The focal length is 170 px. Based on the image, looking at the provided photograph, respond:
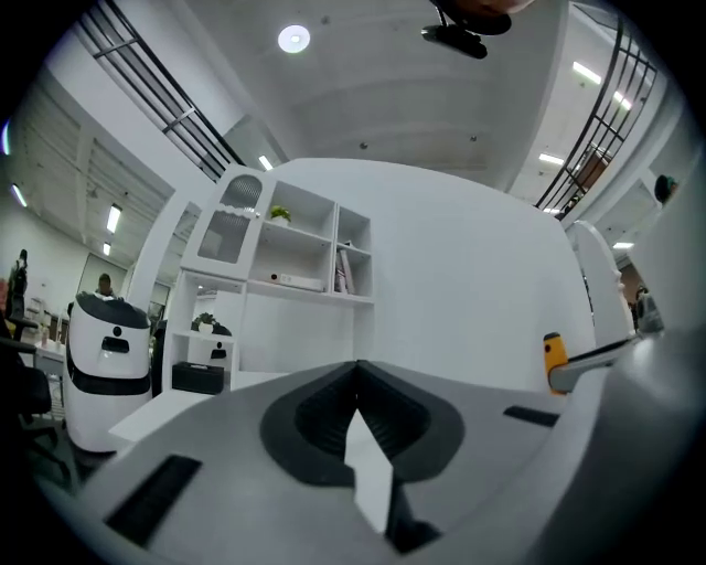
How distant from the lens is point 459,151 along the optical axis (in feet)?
11.293

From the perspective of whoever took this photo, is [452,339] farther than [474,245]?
No

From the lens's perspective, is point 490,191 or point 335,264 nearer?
point 335,264

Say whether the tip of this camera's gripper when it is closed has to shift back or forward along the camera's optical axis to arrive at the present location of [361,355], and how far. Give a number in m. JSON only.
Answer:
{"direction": "forward", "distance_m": 0.852}

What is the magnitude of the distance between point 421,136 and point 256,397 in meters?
5.265

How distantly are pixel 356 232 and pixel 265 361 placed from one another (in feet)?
4.293

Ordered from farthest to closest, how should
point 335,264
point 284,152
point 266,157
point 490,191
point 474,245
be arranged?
point 266,157 → point 284,152 → point 490,191 → point 474,245 → point 335,264

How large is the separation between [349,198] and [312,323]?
1264 millimetres

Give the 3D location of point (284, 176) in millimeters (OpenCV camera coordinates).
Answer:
(-986, -1553, 2034)

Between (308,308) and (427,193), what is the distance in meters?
1.520

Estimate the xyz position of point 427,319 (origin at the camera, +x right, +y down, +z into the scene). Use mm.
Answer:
(508, 242, 1061)

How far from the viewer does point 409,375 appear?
0.273ft

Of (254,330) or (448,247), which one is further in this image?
(254,330)

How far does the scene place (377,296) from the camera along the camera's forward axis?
119.9 cm

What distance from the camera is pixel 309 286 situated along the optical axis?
0.760m

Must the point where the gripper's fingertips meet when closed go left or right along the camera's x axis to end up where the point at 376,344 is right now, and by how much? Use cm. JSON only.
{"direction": "right", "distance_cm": 12.7}

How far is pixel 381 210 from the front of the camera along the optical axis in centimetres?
144.8

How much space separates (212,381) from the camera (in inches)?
18.63

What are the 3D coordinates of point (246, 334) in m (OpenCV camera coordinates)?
(-0.985, 0.473, 1.351)

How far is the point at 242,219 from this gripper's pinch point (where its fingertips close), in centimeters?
82.9

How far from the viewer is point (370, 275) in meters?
1.023

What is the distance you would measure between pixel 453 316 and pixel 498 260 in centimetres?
61.3

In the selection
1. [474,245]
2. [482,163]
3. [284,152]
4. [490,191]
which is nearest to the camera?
[474,245]

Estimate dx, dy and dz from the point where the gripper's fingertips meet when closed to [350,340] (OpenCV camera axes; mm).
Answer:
(-27, 351, 1039)

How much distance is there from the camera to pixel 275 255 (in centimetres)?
94.1

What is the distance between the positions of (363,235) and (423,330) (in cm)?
78.1

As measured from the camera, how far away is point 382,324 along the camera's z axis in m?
1.122
